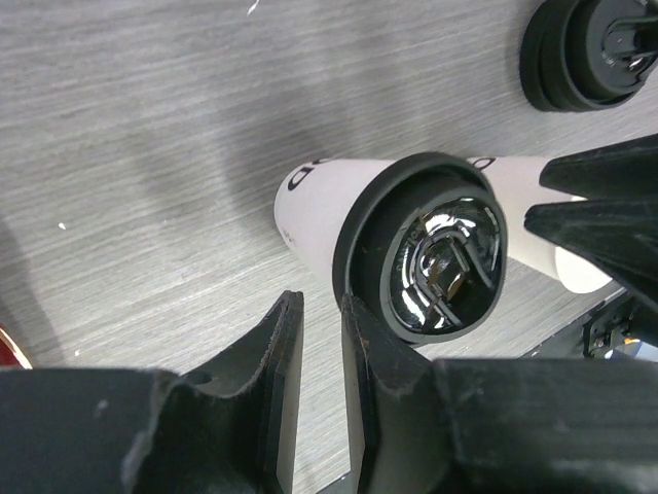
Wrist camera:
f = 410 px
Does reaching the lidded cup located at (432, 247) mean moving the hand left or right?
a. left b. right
b

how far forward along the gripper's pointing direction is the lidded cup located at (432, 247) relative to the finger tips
23mm

